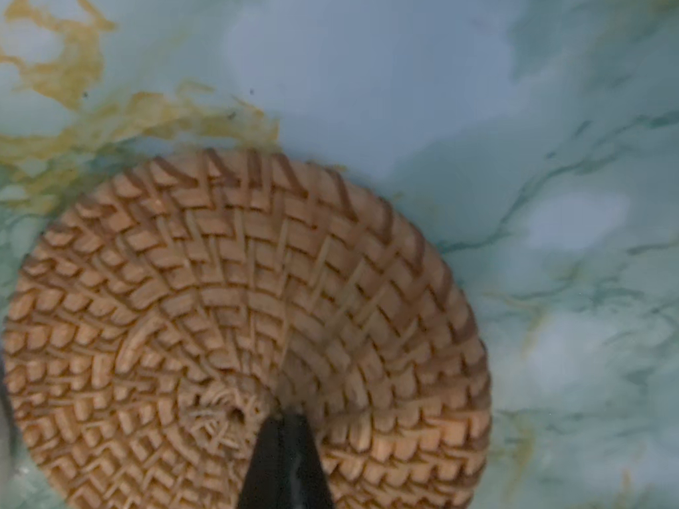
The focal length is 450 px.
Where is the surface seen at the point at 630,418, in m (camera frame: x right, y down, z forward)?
(0.059, 0.030, 0.109)

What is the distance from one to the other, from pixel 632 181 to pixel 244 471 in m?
0.083

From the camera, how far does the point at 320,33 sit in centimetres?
7.4

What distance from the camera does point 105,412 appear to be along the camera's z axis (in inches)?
3.79

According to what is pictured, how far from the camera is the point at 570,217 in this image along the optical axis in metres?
0.091

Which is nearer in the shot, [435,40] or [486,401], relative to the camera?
[435,40]

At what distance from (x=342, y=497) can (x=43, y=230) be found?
0.083 metres

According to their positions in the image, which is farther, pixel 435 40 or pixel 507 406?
pixel 507 406

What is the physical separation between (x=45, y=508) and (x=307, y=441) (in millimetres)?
81

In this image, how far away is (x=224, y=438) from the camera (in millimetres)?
100

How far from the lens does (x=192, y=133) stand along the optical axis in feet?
0.260

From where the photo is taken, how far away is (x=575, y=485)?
0.116 meters

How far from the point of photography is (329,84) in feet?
0.255

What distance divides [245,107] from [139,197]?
26 mm

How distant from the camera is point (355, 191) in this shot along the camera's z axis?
0.267 feet

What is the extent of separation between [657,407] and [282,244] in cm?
8.4

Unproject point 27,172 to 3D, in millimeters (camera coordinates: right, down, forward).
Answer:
(-63, -15, 80)

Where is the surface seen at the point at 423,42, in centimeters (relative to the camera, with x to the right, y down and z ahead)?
(1.4, -3.4, 7.6)

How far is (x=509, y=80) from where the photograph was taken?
8.0cm

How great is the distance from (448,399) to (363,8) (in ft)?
0.230
